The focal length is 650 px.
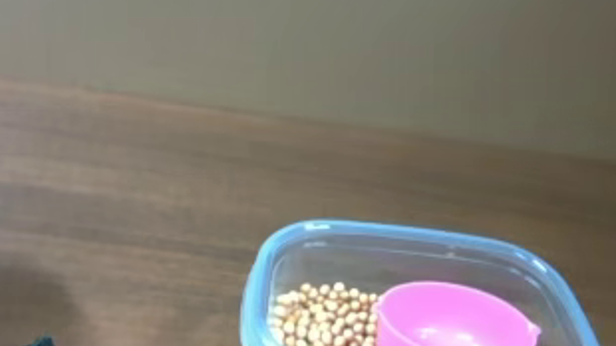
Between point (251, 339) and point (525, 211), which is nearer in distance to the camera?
point (251, 339)

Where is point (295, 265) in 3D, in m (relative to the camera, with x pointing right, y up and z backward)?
(-0.005, -0.047, -0.338)

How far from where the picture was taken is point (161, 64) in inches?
24.40

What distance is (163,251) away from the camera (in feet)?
1.411

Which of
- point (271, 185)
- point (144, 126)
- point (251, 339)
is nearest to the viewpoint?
point (251, 339)

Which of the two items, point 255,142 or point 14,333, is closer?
point 14,333

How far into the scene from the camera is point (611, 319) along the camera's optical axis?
1.389 ft

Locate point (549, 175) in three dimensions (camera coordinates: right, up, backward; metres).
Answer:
(0.236, -0.003, -0.609)

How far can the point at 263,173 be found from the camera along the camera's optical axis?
21.15 inches

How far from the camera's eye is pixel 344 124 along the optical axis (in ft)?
2.118

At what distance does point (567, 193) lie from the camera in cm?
58.0

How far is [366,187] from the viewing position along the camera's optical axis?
21.26 inches

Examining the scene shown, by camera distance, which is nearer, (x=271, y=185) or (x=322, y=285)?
(x=322, y=285)

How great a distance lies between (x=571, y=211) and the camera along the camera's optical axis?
21.65 inches

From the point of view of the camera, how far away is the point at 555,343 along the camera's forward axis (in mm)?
312

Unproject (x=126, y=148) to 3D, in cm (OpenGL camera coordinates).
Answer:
(-14.6, 2.1, -54.3)

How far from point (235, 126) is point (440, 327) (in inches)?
13.22

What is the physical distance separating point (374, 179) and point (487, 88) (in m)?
0.167

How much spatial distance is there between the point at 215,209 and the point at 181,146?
0.335 ft

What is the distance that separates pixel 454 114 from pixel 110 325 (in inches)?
15.66

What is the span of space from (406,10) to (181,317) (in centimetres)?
35.3

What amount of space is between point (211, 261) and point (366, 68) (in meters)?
0.273

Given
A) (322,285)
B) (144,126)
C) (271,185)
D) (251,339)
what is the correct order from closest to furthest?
(251,339), (322,285), (271,185), (144,126)
